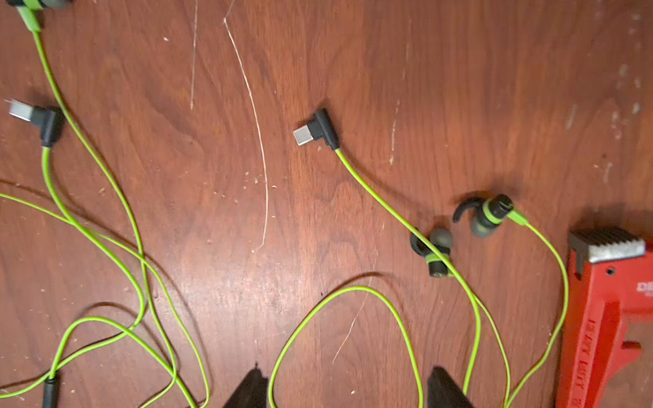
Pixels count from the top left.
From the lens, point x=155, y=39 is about 6 inches away.
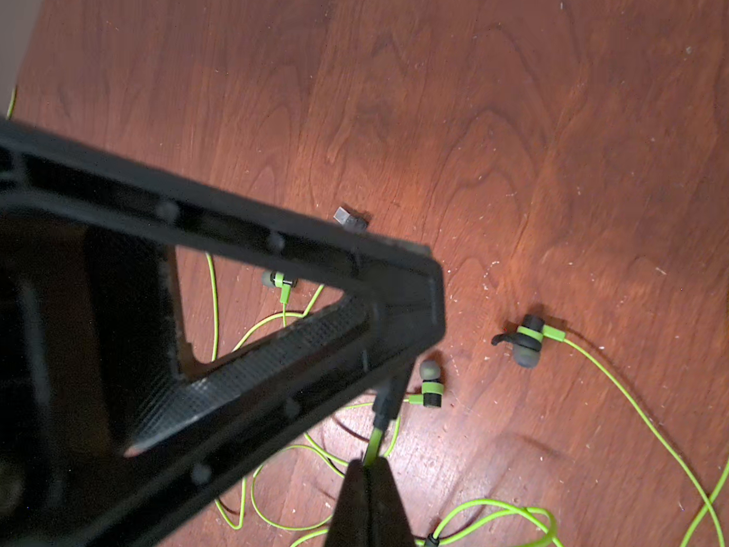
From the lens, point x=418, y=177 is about 8 inches away.
